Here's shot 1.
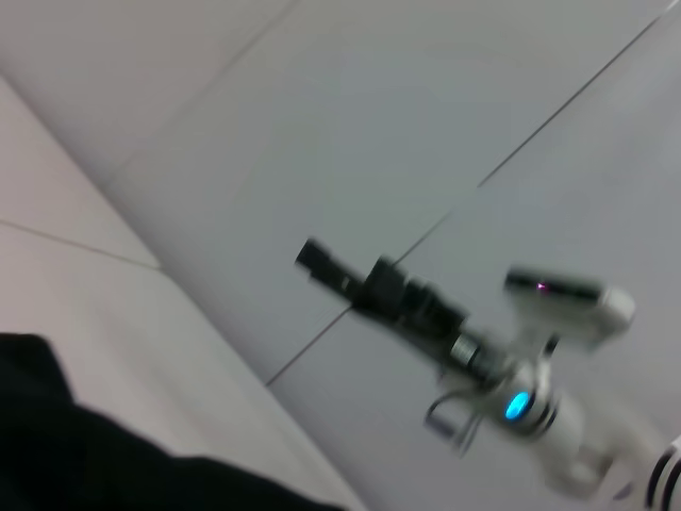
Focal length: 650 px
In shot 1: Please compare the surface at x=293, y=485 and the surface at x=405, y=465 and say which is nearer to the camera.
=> The surface at x=293, y=485
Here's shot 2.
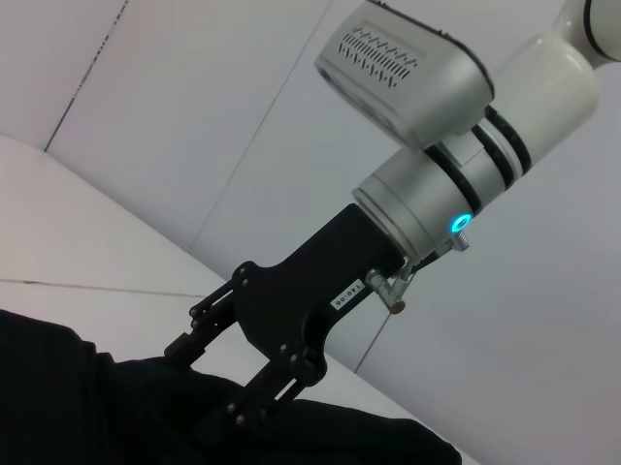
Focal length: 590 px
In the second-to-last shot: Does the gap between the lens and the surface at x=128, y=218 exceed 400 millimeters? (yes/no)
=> Yes
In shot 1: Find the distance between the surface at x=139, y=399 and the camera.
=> 521 millimeters
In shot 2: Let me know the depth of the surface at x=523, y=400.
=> 891 millimeters
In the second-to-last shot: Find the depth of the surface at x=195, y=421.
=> 581 millimeters
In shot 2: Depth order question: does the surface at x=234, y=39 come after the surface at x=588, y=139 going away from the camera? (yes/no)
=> Yes
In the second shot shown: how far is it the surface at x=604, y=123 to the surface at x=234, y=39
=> 647 millimeters
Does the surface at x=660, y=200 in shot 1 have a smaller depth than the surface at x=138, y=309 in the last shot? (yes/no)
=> No
